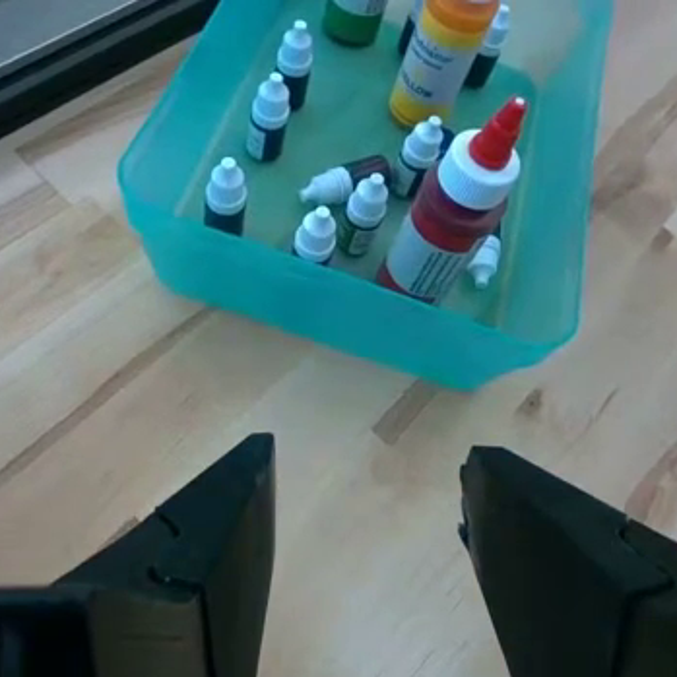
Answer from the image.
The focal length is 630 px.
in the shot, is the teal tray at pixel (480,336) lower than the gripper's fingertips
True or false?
False.
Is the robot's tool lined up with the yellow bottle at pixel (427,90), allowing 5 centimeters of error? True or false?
False
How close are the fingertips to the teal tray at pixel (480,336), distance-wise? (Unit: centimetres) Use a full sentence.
Measured at the fingertips, my distance to the teal tray is 13.9 centimeters.
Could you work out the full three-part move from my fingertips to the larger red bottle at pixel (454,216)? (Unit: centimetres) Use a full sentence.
Your fingertips get to the larger red bottle at pixel (454,216) if you move the hand 4.1 centimeters right, 2.3 centimeters up and 14.6 centimeters forward.
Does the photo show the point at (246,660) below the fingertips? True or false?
True.
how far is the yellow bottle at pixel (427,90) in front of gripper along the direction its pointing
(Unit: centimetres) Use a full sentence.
Along the gripper's pointing direction, the yellow bottle at pixel (427,90) lies ahead of the fingertips by 27.0 centimeters.
